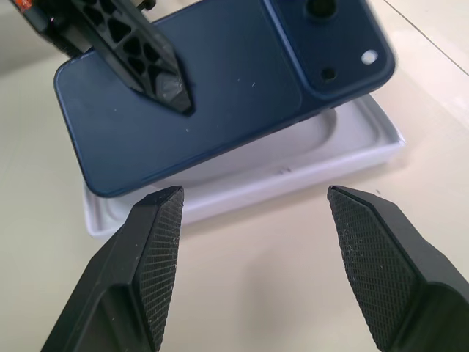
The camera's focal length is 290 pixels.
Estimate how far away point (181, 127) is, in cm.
12.8
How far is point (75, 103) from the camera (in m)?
0.13
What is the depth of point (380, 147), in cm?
17.8
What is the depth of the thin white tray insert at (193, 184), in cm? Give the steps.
Actual size ~ 19.3 cm
Endpoints: (85, 218), (392, 124)
Size in the image = sqrt((392 - 85)**2 + (218 - 124)**2) = 321 px
Depth = focal length * actual size / size in the image = 290 * 19.3 / 321 = 17.4 cm
